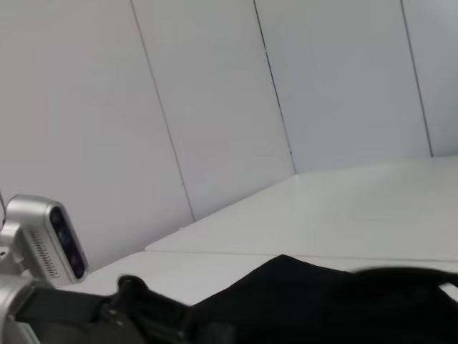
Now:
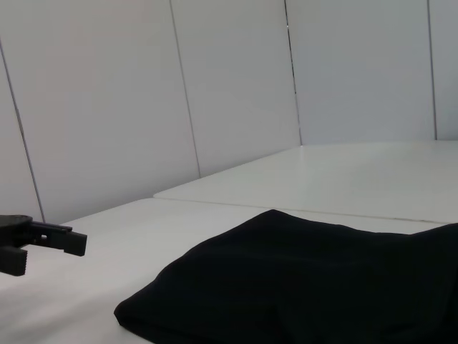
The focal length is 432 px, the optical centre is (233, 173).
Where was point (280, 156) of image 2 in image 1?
[275, 188]
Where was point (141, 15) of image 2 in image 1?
[115, 64]
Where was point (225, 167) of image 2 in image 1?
[219, 206]
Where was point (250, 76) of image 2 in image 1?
[235, 110]
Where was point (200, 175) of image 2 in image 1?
[193, 218]
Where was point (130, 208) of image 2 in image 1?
[121, 265]
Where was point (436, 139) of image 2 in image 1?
[433, 156]
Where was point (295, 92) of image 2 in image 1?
[283, 121]
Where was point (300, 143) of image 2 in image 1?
[294, 171]
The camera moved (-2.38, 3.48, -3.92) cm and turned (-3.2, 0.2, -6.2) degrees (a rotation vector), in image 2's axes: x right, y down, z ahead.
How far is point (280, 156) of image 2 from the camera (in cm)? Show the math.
Same point in image 1: (275, 188)
Lens distortion: small
With the camera's turn undone = (275, 188) rotated by (3.2, -0.2, 6.2) degrees = (273, 168)
Parallax in y = 168 − 156 = 12 px
Pixels from centre = 168 − 173 = -5 px
Depth = (focal length × move down − pixels from centre × move ahead) / parallax = (432 × 3.48 − (-5) × (-3.92)) / 12 = (1503.36 − 19.6) / 12 = 1483.76 / 12 = 123.6 cm
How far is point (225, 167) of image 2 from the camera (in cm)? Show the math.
Same point in image 1: (219, 206)
Lens distortion: small
With the camera's turn undone = (219, 206) rotated by (3.2, -0.2, 6.2) degrees = (215, 180)
Parallax in y = 180 − 167 = 13 px
Pixels from centre = 180 − 173 = 7 px
Depth = (focal length × move down − pixels from centre × move ahead) / parallax = (432 × 3.48 − 7 × (-3.92)) / 13 = (1503.36 − (-27.44)) / 13 = 1530.8 / 13 = 117.8 cm
